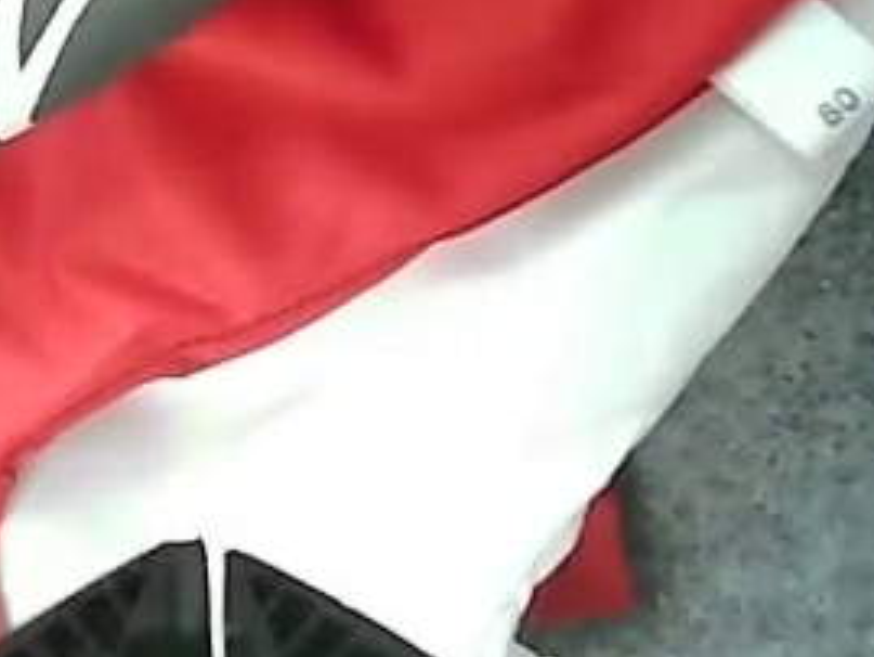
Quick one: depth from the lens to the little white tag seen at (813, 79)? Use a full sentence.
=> From where the picture was taken, the little white tag seen at (813, 79) is about 16.7 cm away.
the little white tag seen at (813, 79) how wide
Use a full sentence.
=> The width of the little white tag seen at (813, 79) is 1.5 cm.
